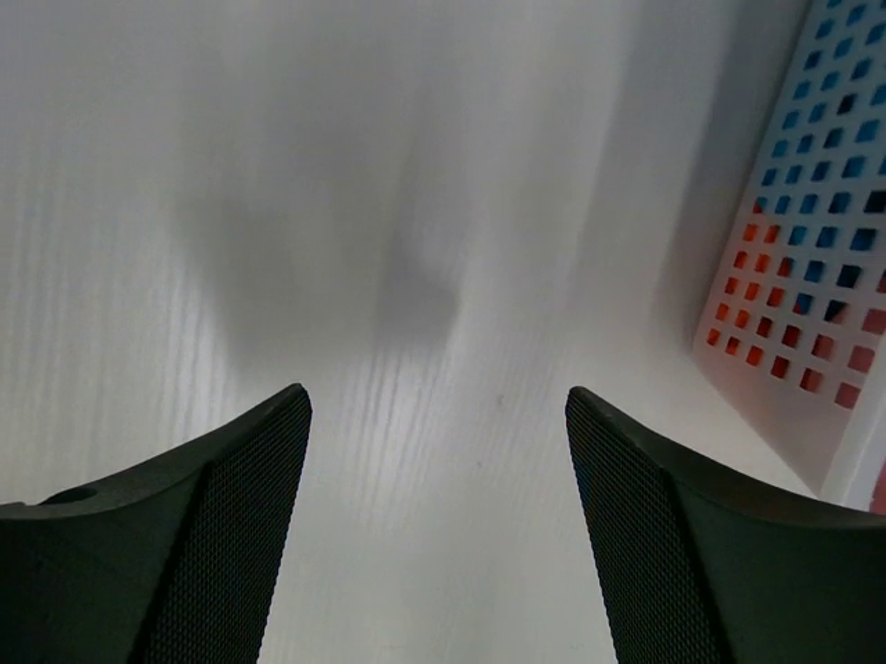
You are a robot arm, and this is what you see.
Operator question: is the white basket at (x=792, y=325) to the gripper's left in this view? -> no
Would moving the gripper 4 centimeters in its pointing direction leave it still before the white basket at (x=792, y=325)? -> no
